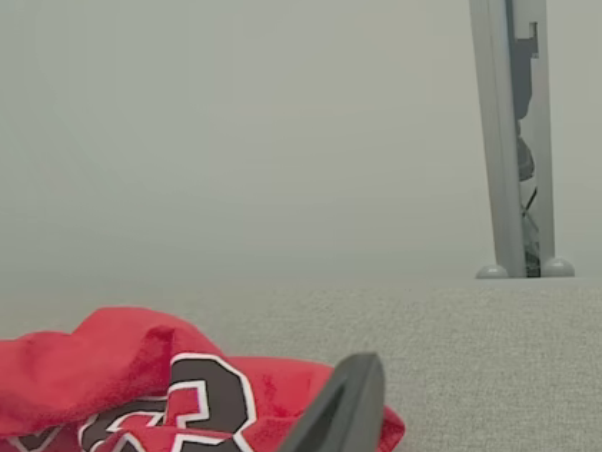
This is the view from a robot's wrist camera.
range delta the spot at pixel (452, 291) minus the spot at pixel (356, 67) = -27.3 cm.
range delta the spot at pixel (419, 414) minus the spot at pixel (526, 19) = -34.9 cm.
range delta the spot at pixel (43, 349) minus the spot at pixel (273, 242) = -53.1 cm.
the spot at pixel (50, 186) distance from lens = 93.1 cm.
